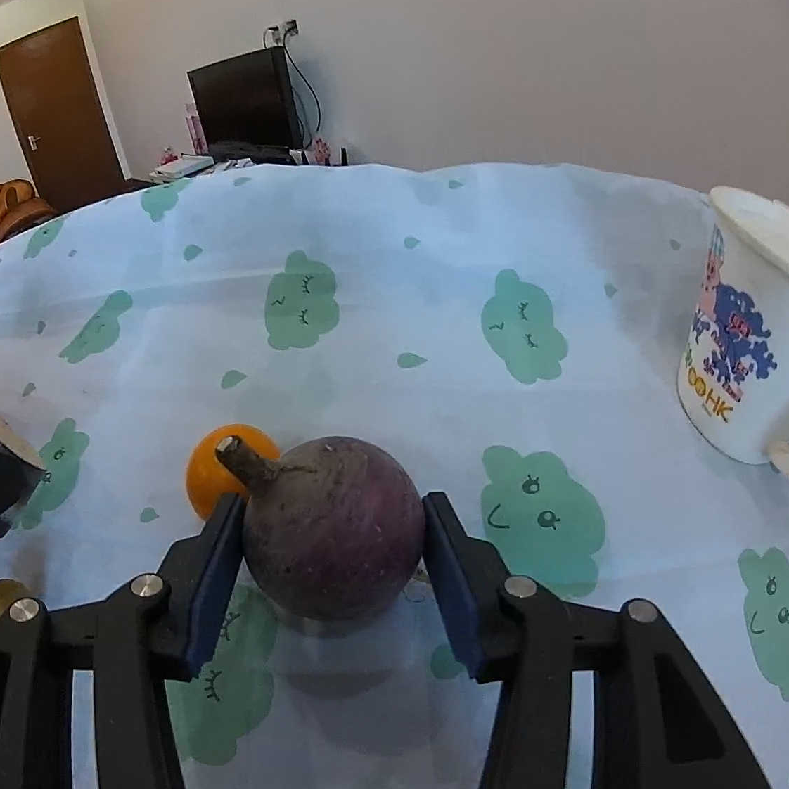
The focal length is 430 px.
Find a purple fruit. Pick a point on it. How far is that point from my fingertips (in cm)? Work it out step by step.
Where the fingertips would meet: at (334, 510), depth ≈ 12.9 cm
Purple fruit: at (334, 523), depth ≈ 9.2 cm
Ahead = object depth − fingertip depth = 9.2 − 12.9 = -3.7 cm
Right of the fingertips ≈ 0.0 cm
Down from the fingertips ≈ -0.7 cm
Total distance = √(ahead² + right² + down²) = √((-3.7)² + 0.0² + (-0.7)²) = 3.8 cm
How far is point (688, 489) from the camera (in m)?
0.125
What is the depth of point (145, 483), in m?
0.170
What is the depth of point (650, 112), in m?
0.629
